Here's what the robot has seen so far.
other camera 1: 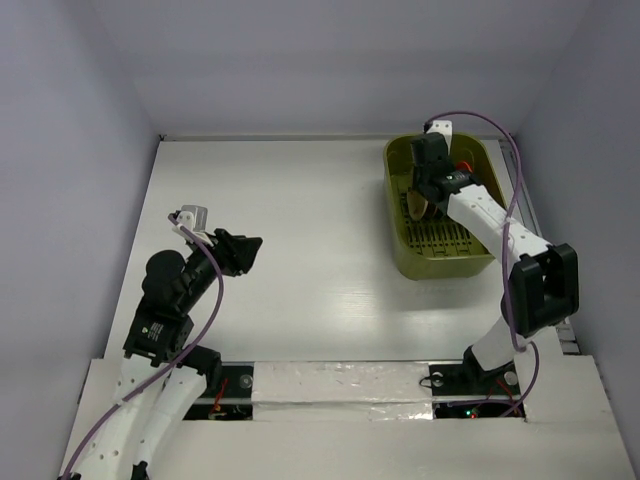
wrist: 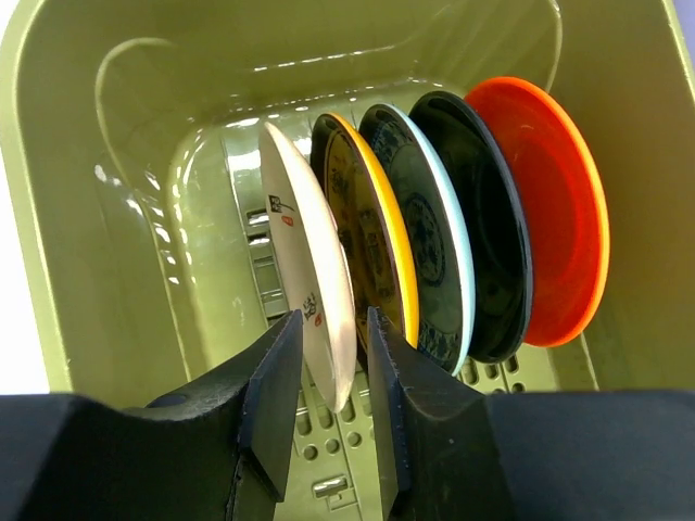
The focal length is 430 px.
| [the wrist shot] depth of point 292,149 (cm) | 18.2 |
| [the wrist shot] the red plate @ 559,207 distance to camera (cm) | 20.6 |
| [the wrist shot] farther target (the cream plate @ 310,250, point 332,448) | point 332,448 |
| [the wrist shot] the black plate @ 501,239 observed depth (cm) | 18.1 |
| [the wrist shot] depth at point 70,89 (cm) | 17.2 |
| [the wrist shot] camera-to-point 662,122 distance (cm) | 19.5 |
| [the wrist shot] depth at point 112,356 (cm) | 17.3 |
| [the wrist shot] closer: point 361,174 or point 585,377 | point 361,174 |
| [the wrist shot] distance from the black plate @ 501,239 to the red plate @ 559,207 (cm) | 4.7 |
